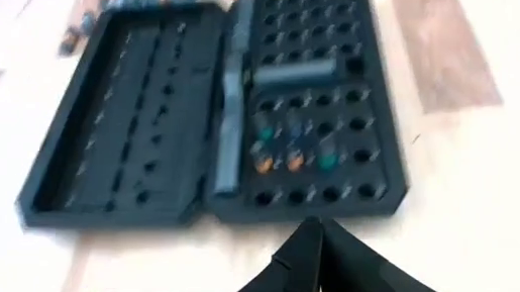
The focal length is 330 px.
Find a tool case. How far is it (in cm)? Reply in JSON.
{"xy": [224, 118], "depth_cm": 17.2}
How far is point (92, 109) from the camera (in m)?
0.203
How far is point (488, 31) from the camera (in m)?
0.205
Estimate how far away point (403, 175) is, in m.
0.148
